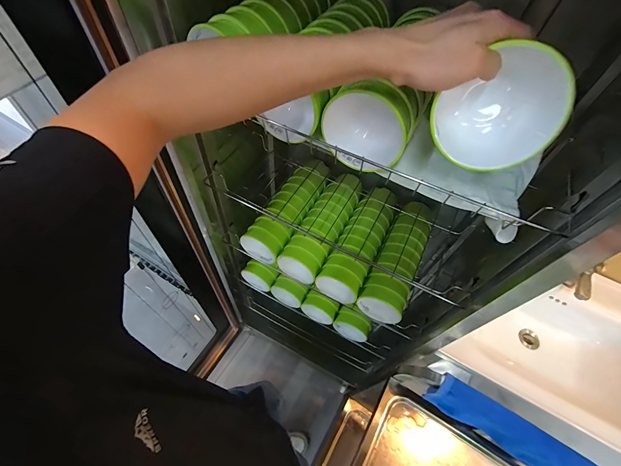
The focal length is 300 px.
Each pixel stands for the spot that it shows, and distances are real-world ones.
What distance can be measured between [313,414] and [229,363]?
427 mm

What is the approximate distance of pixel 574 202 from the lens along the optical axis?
341 mm

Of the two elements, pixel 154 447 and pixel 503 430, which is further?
pixel 503 430

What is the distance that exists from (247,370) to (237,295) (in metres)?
0.399

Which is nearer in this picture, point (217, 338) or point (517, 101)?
point (517, 101)

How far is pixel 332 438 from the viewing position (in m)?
1.073

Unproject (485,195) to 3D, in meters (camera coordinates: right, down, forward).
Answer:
(0.234, -0.050, 0.396)

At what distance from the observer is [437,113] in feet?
1.097

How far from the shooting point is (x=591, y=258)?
282 millimetres

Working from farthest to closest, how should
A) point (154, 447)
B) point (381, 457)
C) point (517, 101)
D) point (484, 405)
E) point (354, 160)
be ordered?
point (381, 457) → point (484, 405) → point (354, 160) → point (517, 101) → point (154, 447)

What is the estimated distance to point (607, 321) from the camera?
0.796 m

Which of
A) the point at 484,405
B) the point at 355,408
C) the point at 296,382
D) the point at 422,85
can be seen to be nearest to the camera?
the point at 422,85

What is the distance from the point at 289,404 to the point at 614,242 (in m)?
1.261

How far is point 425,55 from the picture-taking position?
239 millimetres

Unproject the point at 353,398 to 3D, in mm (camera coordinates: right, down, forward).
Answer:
(159, 608, 1089)

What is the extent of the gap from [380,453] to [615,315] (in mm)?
735

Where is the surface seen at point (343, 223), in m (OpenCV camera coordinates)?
(0.092, -0.027, 0.816)

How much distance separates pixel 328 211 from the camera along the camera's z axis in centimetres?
79.2

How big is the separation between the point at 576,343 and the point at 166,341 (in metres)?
1.138

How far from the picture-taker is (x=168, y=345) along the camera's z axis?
834mm

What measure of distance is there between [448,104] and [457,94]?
0.012 m

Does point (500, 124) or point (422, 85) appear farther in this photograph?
point (500, 124)

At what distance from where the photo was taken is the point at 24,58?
0.295 m
